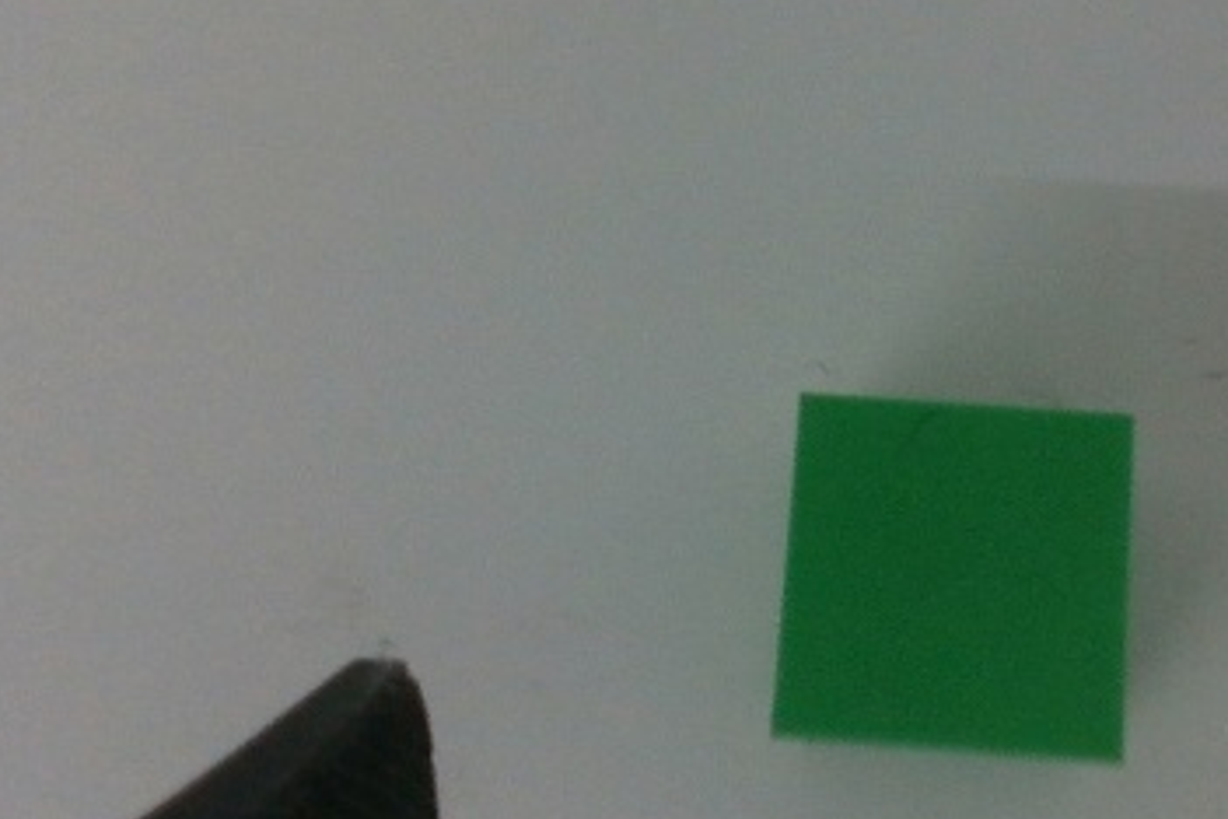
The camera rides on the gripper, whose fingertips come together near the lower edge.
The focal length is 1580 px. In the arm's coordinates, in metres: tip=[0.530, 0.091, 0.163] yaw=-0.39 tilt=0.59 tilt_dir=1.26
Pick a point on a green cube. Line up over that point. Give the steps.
Green cube: at (953, 617)
Going straight down, the gripper lands at: (918, 763)
Offset right in the picture ≈ 0.006 m
Offset up in the picture ≈ 0.021 m
Picture right, in the arm's axes = (cos(yaw), sin(yaw)) = (cos(-0.39), sin(-0.39)) = (0.925, -0.380)
Picture up, in the arm's axes = (-sin(yaw), cos(yaw)) = (0.380, 0.925)
Move = offset right * picture right + offset up * picture up = 0.006 * (0.925, -0.380) + 0.021 * (0.380, 0.925) = (0.014, 0.017) m
Goal = tip + move = (0.530, 0.091) + (0.014, 0.017) = (0.544, 0.108) m
Length of the move = sqrt(0.014^2 + 0.017^2) = 0.022 m
Lined up before the move (within 0.02 m)? 0.022 >= 0.02, so no
